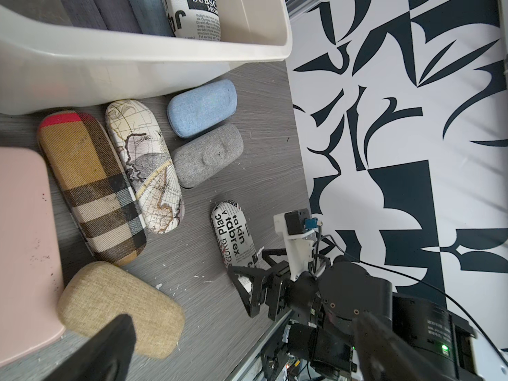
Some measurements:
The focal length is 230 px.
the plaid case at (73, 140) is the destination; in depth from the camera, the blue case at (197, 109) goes closer
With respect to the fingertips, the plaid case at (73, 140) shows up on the left side of the frame.
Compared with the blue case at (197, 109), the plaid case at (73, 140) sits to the left in the photo.
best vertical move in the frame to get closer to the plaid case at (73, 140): up
